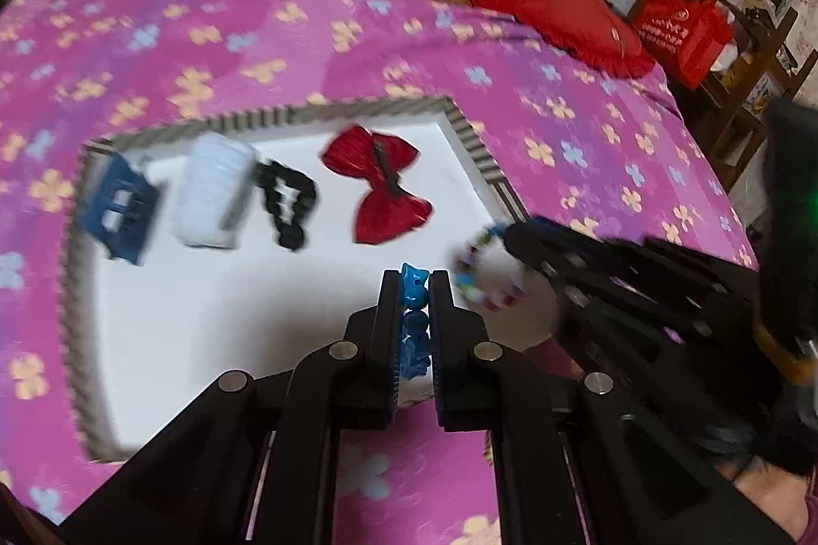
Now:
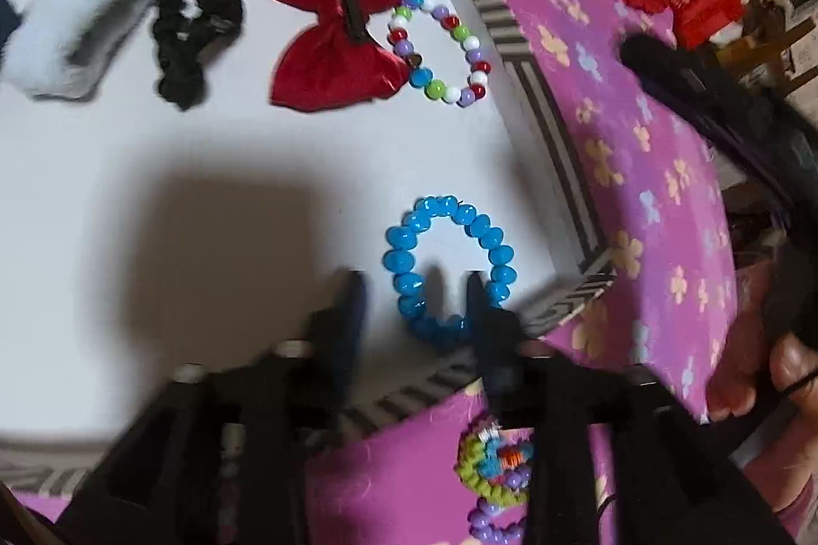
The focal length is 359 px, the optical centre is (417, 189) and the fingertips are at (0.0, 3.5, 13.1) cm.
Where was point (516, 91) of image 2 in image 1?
[500, 204]
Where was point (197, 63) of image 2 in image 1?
[296, 222]
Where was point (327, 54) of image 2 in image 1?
[380, 207]
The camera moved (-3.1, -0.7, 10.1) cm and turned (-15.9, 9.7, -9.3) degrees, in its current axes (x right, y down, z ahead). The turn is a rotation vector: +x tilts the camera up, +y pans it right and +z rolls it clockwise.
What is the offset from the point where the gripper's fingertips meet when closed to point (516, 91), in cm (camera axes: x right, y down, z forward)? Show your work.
Match in image 1: (500, 204)
Lens distortion: small
Without the rotation = (500, 204) rotated by (15.9, -9.7, 9.3) degrees = (444, 112)
Parallax in x = 444 - 516 = -72 px
Pixels from centre = 444 - 417 = 27 px
Depth = (focal length × move right - pixels from centre × move ahead) / parallax = (359 × (-3.1) - 27 × 10.1) / (-72) = (-1112.9 - 272.7) / (-72) = -1385.6 / (-72) = 19.2 cm
Right of the camera ≈ 5.6 cm
Down from the camera ≈ -5.5 cm
From the fingertips = (right, down, depth) - fingertips = (5.6, -5.5, 19.2) - (0.0, 3.5, 13.1) = (5.6, -9.0, 6.1) cm
Between the fingers? no
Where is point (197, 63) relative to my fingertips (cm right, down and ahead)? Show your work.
Match in image 1: (296, 222)
Lens distortion: too large to triangulate
Estimated depth ≈ 11.2 cm
Right of the camera ≈ -8.4 cm
Down from the camera ≈ -4.8 cm
From the fingertips = (right, down, depth) - fingertips = (-8.4, -4.8, 11.2) - (0.0, 3.5, 13.1) = (-8.4, -8.3, -1.9) cm
Between the fingers? no
